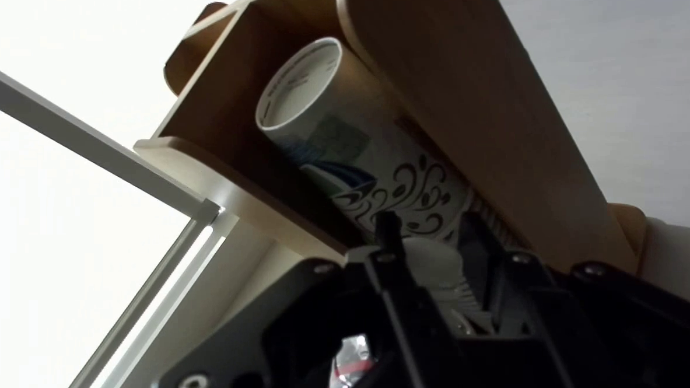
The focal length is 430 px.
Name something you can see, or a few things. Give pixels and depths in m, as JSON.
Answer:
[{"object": "white cap", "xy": [434, 259], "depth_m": 0.160}]

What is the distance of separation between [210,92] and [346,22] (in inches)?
4.03

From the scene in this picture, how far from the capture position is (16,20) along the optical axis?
69.9cm

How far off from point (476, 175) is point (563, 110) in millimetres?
505

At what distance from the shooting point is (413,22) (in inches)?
7.85

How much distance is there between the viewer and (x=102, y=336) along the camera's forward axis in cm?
93.3

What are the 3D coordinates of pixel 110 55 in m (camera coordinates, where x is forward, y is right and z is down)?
(0.787, -0.429, -0.254)

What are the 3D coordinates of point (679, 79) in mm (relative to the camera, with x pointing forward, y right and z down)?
(558, 438, -150)

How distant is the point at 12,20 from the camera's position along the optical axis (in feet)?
2.284

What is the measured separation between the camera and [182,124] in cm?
23.4

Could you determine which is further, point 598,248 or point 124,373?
point 124,373

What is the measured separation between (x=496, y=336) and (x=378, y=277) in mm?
34

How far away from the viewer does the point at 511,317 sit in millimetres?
112

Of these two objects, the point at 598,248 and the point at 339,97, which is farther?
the point at 598,248

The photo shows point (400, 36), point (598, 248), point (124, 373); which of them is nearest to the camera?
point (400, 36)

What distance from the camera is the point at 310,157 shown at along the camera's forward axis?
0.217 m

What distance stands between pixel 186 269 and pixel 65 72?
45.2 cm

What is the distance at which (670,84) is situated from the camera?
1.847 feet
